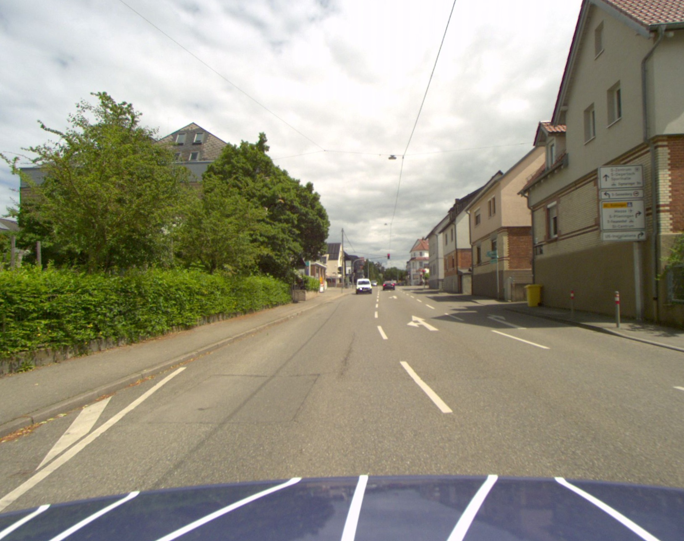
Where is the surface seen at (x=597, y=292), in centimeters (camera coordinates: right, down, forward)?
(937, 79, 1338)

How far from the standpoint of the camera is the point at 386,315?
1666 centimetres

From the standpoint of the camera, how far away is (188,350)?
9.27 meters

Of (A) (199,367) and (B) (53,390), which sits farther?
(A) (199,367)

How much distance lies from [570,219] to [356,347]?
1154 cm

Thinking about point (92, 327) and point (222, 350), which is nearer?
point (92, 327)

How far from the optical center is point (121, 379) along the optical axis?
6716 mm

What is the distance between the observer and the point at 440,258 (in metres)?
53.1

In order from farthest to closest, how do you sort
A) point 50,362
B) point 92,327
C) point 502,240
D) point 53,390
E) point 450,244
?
point 450,244 > point 502,240 > point 92,327 > point 50,362 > point 53,390

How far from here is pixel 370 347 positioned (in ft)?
31.2

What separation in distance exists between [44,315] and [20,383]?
1281 millimetres

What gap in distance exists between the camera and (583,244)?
47.3ft

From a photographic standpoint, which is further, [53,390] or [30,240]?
[30,240]

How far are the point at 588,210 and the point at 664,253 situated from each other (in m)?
4.29

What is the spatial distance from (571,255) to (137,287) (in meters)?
15.6

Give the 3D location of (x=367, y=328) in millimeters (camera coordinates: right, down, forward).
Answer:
(899, 1957, 12652)

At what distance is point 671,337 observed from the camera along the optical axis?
8.49 metres

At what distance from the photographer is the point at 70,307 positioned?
7751 mm

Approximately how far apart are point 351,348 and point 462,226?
1281 inches

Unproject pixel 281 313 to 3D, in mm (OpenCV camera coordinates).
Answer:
(-2827, 2119, 18545)

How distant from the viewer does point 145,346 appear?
31.9 feet

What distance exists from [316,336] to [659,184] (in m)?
10.9

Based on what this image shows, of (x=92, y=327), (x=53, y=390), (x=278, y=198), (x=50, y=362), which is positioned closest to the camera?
(x=53, y=390)
